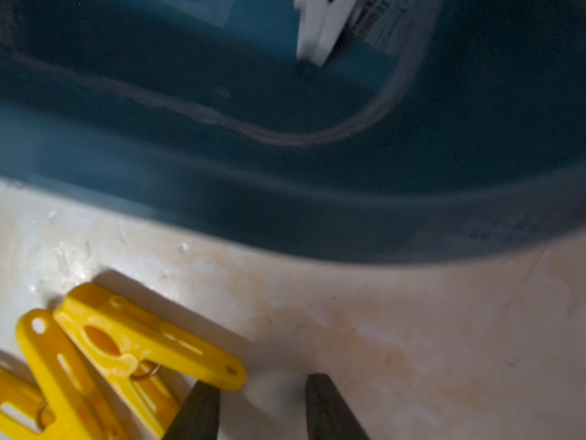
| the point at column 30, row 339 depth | 2.9 inches |
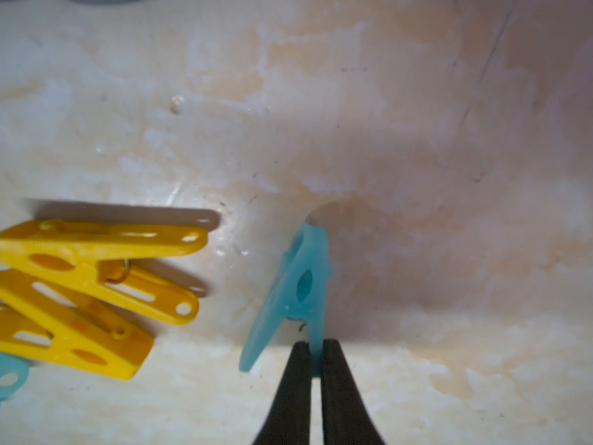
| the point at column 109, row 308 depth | 3.8 inches |
